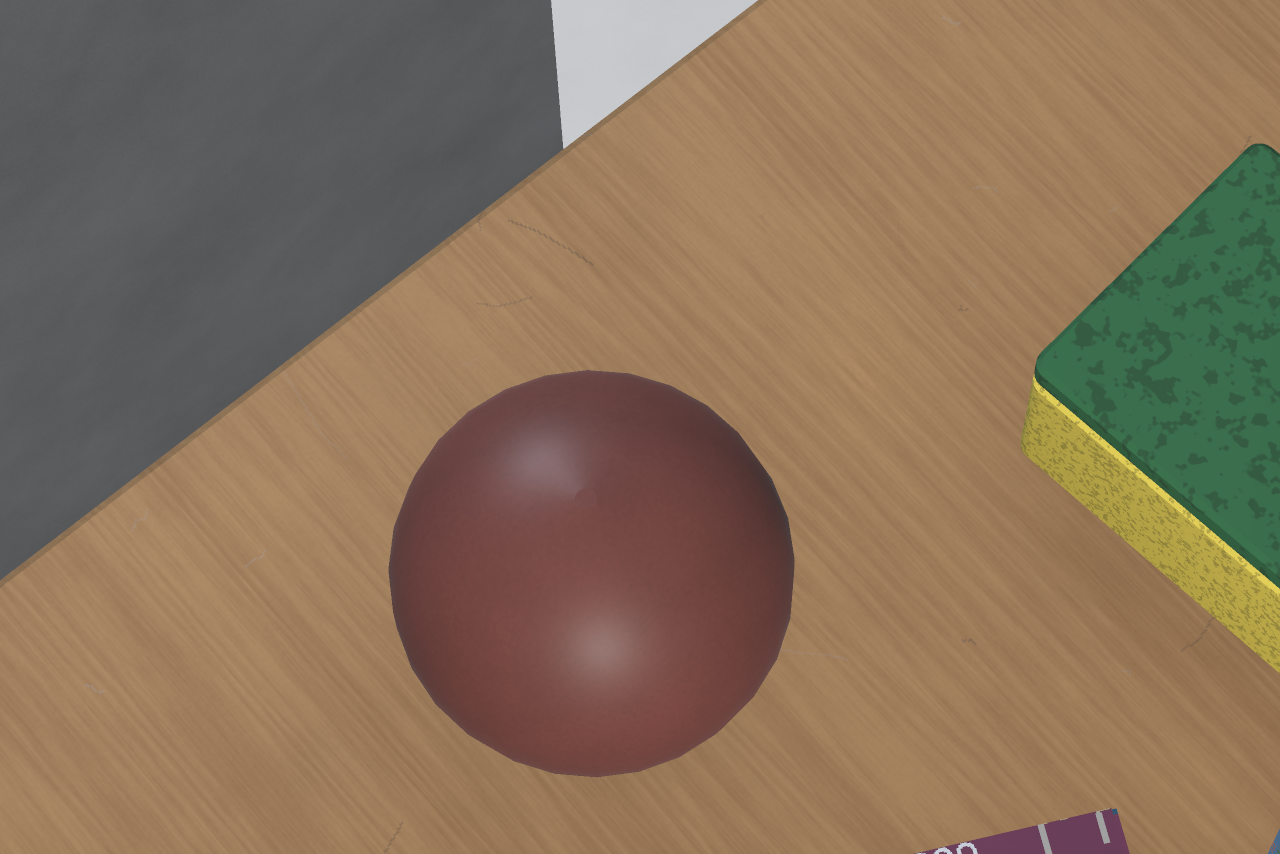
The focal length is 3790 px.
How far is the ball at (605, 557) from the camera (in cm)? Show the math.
Real size ≈ 6.5 cm
Edges: (448, 715), (734, 429)
Size in pixels = √((734 - 448)² + (715 - 429)²) = 404 px
Distance = focal length × real size / size in pixels = 3790 × 6.5 / 404 = 61.0 cm
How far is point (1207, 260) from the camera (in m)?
0.638
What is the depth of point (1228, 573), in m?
0.633
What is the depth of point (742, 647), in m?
0.604
